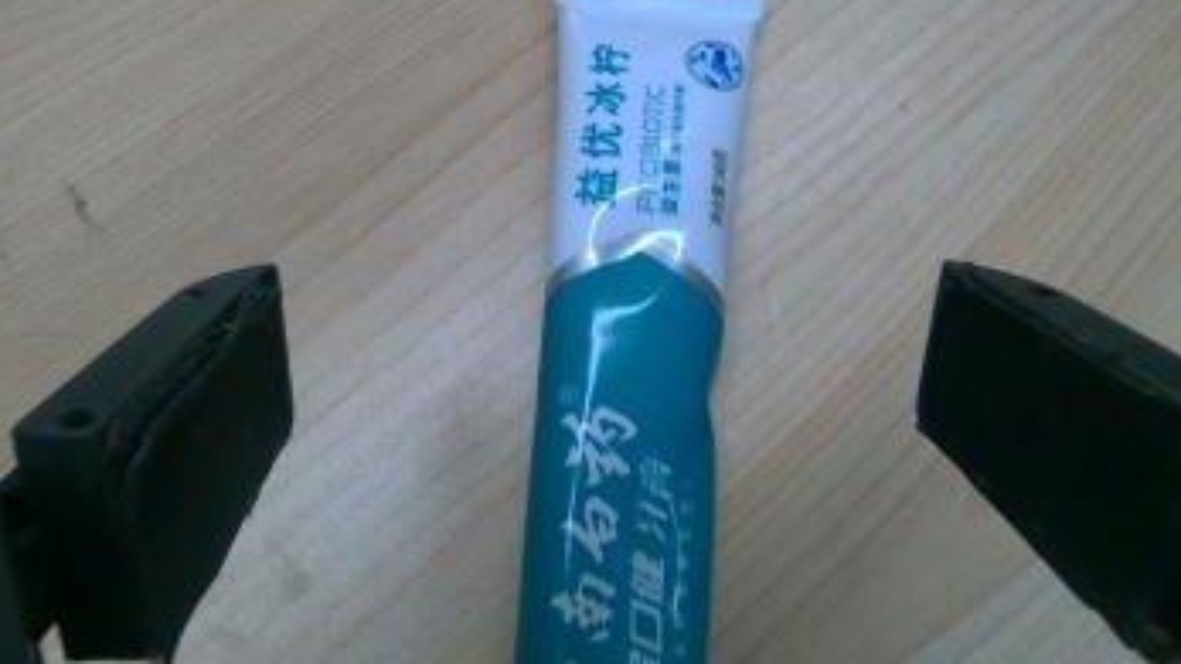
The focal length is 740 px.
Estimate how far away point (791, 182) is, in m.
0.157
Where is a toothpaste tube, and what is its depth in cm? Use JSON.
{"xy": [658, 42], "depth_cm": 15.6}
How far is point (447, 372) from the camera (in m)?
0.153
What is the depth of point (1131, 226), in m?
0.148
